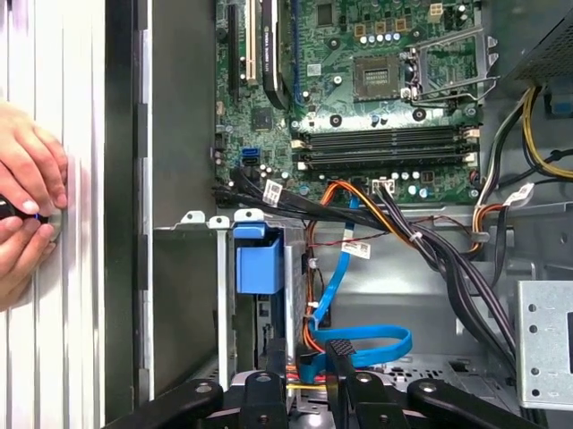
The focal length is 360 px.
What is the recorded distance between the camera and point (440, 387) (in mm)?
110

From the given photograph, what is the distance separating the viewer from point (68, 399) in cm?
40.5

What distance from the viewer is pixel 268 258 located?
20.0 cm

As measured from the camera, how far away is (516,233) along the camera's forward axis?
0.247 metres

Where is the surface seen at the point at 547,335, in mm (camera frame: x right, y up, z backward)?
(125, -56, -167)

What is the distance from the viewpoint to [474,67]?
1.022ft

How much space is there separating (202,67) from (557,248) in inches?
12.15

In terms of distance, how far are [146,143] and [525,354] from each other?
22.7 cm

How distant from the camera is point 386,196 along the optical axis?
11.21 inches

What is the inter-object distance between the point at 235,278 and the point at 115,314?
7.0cm

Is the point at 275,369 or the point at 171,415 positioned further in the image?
the point at 275,369

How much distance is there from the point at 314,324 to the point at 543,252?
0.155 metres

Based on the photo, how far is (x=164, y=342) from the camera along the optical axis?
244mm

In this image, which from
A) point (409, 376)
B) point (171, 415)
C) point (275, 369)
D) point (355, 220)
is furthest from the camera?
point (409, 376)

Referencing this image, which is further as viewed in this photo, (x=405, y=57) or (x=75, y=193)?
(x=75, y=193)

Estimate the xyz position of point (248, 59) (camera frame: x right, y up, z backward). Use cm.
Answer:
(-3.5, 15.4, -34.2)

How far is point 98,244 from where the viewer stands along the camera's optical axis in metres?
0.403

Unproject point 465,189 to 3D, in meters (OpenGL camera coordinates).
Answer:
(0.160, 0.025, -0.312)

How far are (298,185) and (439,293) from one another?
0.166m

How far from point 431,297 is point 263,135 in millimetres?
223

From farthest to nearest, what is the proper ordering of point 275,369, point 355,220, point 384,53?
point 384,53
point 355,220
point 275,369

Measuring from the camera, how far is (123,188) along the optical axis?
201 mm

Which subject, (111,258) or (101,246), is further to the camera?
(101,246)
